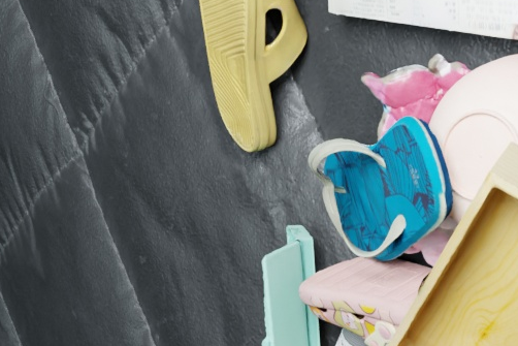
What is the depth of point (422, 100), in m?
0.781
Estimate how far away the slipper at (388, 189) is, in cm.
81.1
